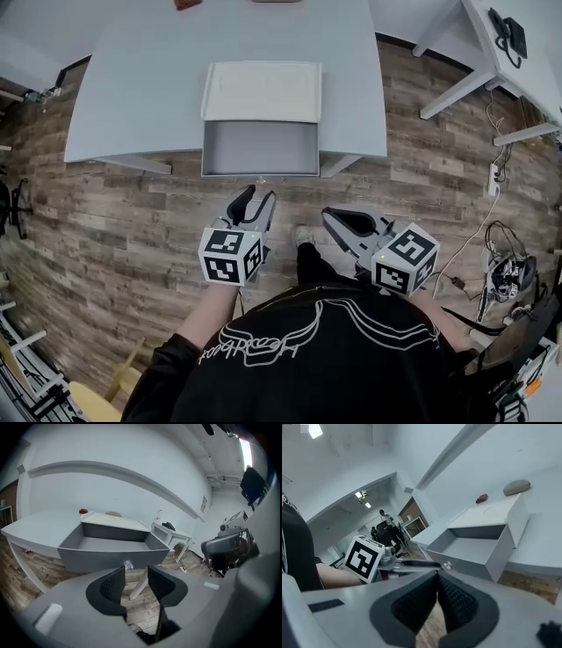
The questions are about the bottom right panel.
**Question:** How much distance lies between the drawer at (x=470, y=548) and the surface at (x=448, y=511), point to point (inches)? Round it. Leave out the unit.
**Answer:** 72

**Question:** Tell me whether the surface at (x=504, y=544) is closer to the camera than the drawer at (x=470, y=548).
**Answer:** yep

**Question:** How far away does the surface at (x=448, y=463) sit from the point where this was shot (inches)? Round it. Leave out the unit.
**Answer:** 50

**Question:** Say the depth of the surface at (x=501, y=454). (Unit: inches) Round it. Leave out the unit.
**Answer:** 26

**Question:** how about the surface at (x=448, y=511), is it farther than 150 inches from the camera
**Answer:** nope

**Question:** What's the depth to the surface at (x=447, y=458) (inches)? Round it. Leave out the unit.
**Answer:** 48

